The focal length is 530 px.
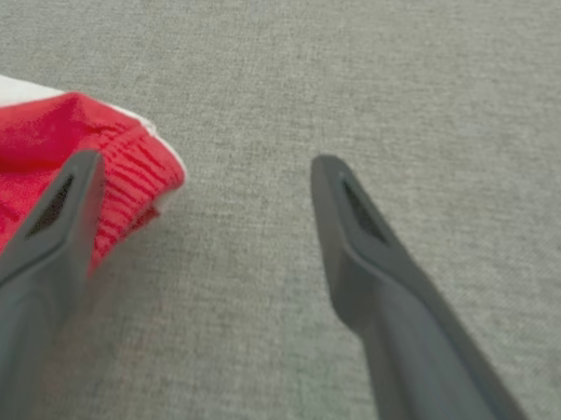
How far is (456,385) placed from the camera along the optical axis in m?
0.069

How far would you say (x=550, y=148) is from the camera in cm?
17.0

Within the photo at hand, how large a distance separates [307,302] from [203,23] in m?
0.137

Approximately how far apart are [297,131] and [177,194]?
4.5cm

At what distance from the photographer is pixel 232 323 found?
131 mm

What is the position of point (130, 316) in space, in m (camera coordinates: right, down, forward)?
(-0.037, 0.026, 0.131)

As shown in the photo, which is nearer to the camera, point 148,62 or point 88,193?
point 88,193

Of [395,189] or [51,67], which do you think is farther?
[51,67]

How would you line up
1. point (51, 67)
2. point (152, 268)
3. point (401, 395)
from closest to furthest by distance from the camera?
point (401, 395) → point (152, 268) → point (51, 67)

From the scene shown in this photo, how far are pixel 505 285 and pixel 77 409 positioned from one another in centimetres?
10.4

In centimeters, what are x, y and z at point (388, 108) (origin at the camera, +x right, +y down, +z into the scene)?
(3.6, -3.4, 18.1)

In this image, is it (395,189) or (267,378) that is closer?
(267,378)

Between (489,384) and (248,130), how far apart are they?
119mm

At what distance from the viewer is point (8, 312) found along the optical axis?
0.069 meters

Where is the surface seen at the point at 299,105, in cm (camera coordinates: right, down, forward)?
(0.7, -3.6, 18.2)

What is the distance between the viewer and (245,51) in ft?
0.667

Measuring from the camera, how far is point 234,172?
161 mm

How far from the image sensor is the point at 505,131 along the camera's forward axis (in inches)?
6.90

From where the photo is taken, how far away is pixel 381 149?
16.8 cm

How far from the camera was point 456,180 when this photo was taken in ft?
0.527

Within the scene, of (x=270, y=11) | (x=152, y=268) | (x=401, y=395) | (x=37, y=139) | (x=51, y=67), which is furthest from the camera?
(x=270, y=11)

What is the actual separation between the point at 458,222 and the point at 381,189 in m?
0.022

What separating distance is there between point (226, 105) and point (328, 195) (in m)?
0.093
